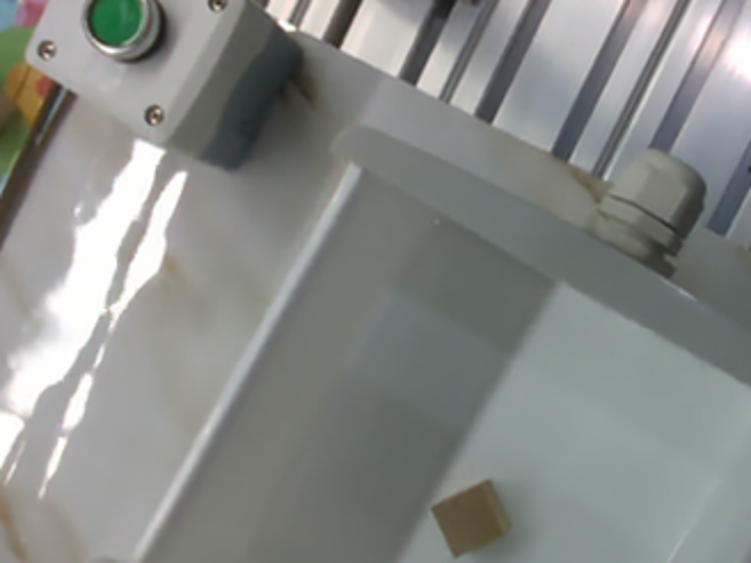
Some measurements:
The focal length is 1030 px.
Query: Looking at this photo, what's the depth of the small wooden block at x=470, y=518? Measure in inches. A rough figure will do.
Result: Approximately 14 in
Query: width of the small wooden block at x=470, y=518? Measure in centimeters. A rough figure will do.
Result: Approximately 2 cm
